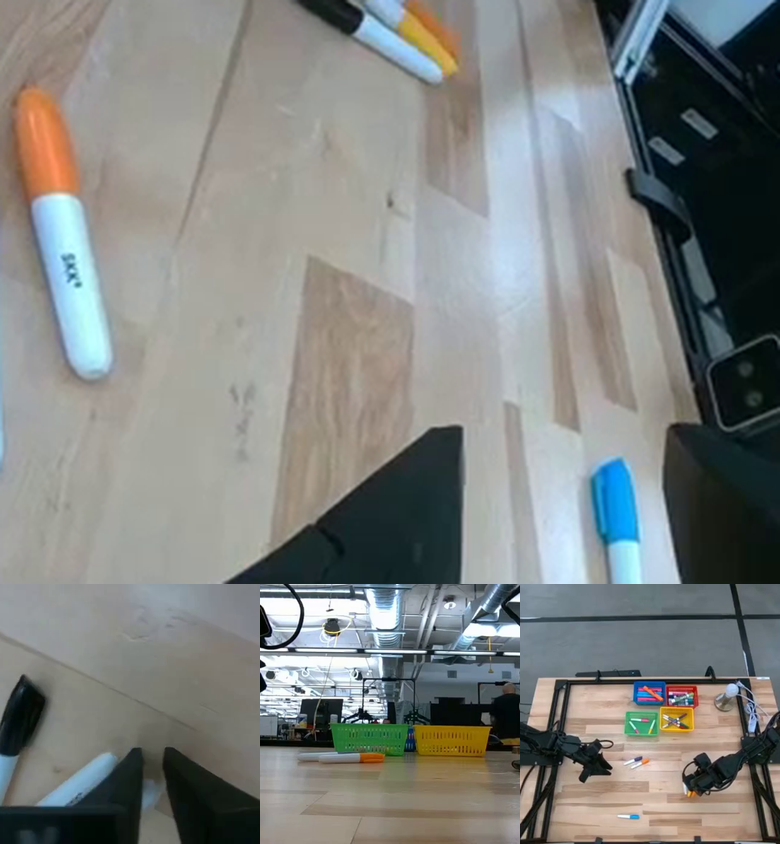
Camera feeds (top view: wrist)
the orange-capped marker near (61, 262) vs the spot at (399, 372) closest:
The orange-capped marker near (61, 262).
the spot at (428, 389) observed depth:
283 millimeters.
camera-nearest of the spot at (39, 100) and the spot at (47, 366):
The spot at (47, 366).
